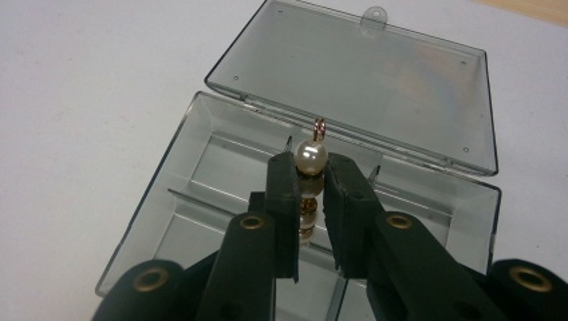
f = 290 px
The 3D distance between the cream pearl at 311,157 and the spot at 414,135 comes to 10.2 cm.
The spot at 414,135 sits 17.4 cm from the camera.
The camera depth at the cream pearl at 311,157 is 10.0 cm.
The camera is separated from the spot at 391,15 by 24.9 cm.
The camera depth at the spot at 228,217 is 19.6 cm.
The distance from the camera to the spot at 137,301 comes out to 5.1 cm.
